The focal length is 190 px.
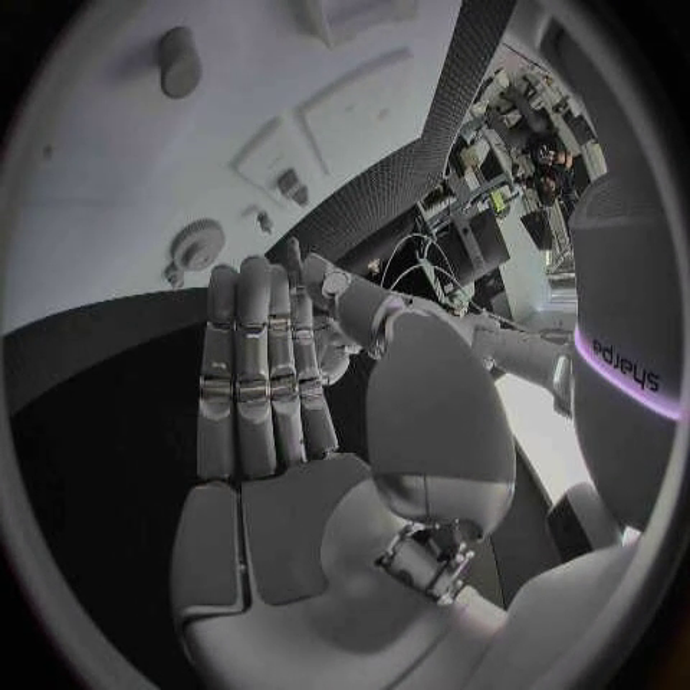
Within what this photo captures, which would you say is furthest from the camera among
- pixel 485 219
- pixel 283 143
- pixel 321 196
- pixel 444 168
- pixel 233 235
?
pixel 485 219

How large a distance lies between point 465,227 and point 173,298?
1462mm

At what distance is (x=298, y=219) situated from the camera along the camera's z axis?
0.282 metres

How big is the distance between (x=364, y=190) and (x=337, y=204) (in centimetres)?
6.1

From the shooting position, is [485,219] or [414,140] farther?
[485,219]

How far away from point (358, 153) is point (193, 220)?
0.206 metres

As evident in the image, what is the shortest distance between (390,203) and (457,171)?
1004mm

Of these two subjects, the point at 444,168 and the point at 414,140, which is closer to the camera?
the point at 414,140

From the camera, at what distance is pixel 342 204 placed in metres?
0.336

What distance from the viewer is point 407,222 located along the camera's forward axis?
121.4cm

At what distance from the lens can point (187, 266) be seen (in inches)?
6.57

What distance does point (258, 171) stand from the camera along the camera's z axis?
0.146 m

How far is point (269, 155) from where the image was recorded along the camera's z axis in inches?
5.43

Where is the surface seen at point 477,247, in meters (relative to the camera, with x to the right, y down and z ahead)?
(0.918, -0.511, 1.029)

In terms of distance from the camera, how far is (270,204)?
20.6 cm

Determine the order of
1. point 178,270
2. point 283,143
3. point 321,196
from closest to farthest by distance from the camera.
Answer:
1. point 283,143
2. point 178,270
3. point 321,196

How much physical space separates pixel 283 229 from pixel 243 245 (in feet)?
0.233

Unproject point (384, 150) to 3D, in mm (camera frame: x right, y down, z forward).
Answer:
(65, -226, 223)

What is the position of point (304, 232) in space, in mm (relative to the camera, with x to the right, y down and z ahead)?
(-69, -175, 351)

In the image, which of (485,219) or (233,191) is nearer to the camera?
(233,191)

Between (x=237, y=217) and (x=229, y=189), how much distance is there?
4.6 centimetres

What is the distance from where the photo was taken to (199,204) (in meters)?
0.131

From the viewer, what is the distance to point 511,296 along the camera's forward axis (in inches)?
100.10
